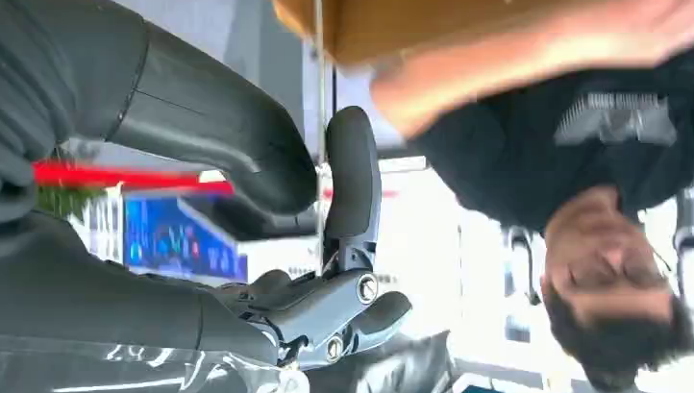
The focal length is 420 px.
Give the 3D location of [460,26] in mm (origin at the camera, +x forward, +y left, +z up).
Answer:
(201, -53, 80)

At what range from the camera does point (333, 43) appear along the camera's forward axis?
24.1 cm

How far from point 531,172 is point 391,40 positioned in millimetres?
630

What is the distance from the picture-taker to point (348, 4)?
23.6 cm

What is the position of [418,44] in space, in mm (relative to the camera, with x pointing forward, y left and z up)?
(212, -36, 76)

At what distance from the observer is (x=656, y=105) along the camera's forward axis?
77.9cm

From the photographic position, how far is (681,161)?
782 mm

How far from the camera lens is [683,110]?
0.783 m

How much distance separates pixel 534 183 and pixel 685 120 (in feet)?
0.978

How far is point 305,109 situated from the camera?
5.126 ft

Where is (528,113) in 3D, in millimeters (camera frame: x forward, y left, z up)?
(767, -324, 148)

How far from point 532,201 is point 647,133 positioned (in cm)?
24.0

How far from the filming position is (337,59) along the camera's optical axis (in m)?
0.239

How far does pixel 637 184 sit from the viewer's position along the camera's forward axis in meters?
0.777

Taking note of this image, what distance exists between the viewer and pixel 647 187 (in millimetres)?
783

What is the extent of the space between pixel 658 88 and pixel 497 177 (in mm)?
323

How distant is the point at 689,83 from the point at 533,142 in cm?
29.5

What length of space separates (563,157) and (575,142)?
3.2 cm
